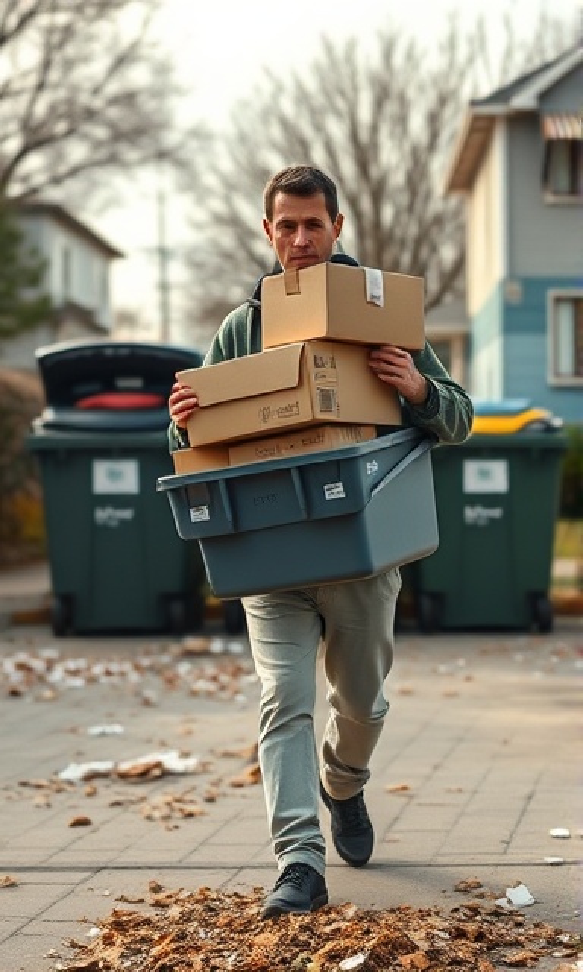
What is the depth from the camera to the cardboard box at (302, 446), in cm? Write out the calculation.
Opposite edges: (229, 455), (376, 430)
True size across the view: about 38.4 cm
Apparent size = sqrt((376 - 229)^2 + (455 - 430)^2) = 149 px
Focal length: about 1840 px
Distance = focal length * true size / apparent size = 1840 * 38.4 / 149 = 474.2 cm
